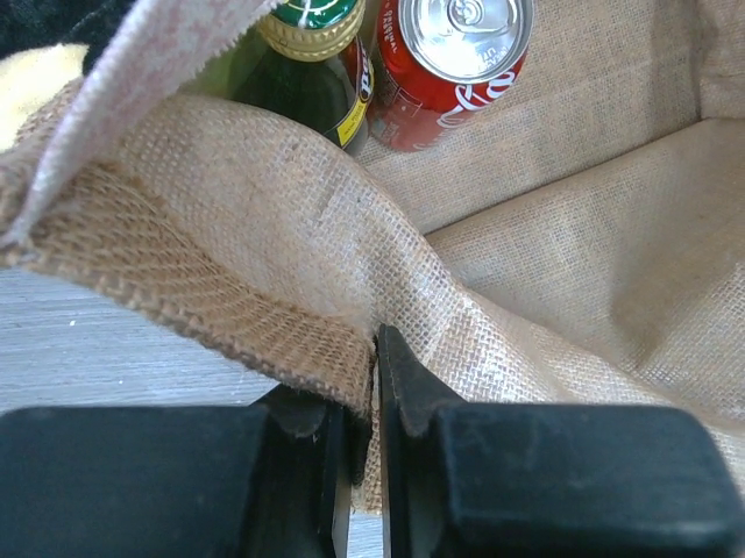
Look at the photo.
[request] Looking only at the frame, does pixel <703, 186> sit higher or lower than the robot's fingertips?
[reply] higher
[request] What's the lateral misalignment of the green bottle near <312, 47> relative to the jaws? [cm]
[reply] 1.4 centimetres left
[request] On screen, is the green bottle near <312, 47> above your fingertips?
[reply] yes
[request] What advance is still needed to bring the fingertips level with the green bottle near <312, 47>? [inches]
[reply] 1.7 inches
